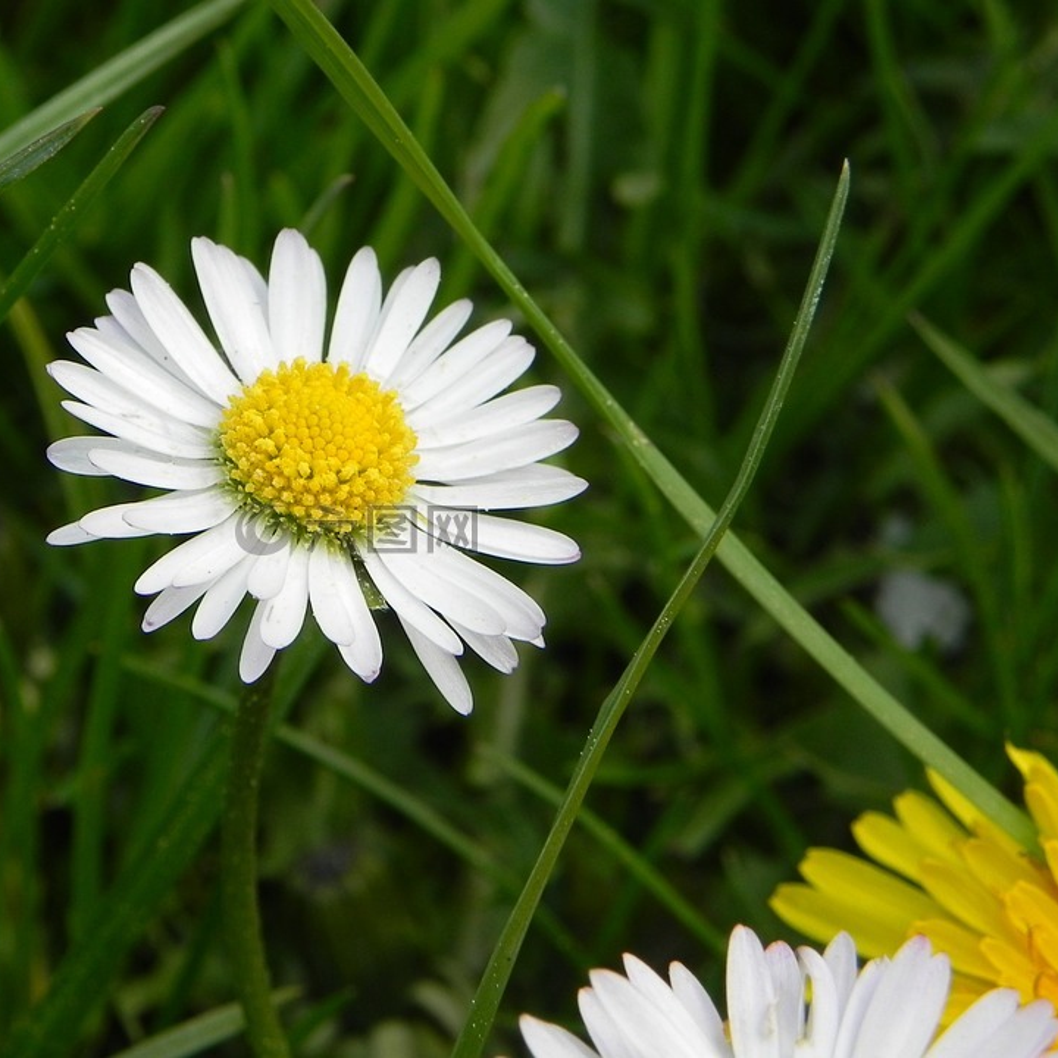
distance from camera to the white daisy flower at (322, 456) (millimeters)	93
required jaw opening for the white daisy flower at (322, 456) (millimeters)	22
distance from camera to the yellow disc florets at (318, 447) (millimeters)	94
